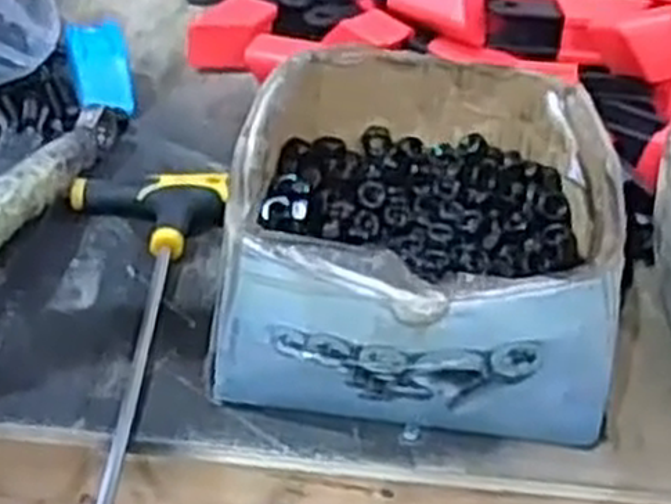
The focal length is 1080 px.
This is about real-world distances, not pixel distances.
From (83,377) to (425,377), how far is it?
5.25 inches

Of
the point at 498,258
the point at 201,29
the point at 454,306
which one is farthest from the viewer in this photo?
the point at 201,29

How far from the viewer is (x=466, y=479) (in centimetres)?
38.5

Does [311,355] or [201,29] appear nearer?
[311,355]

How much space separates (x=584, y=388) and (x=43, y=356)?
20.2 cm

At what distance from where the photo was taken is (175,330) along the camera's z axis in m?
0.43

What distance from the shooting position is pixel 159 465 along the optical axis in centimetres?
39.7

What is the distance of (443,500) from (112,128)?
0.26 m

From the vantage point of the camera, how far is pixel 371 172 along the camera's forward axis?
1.560ft

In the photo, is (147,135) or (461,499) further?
(147,135)

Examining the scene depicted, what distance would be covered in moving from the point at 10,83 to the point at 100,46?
2.03 inches

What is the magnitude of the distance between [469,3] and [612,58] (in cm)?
7.9

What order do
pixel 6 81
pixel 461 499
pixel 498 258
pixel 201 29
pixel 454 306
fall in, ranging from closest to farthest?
pixel 454 306
pixel 461 499
pixel 498 258
pixel 6 81
pixel 201 29

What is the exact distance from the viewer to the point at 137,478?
0.40m

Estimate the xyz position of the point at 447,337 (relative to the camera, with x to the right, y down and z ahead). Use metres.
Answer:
(0.035, 0.027, 0.346)

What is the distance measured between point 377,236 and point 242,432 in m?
0.11

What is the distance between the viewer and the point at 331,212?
0.46 meters

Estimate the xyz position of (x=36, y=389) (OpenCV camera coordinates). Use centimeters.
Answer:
(-11.3, 5.2, 40.2)

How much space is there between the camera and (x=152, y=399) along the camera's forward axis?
40.3 cm

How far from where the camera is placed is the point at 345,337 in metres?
0.35

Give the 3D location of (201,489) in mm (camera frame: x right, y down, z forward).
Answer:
(-50, 88, 399)

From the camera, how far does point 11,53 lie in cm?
53.7

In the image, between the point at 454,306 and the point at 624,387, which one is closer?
the point at 454,306
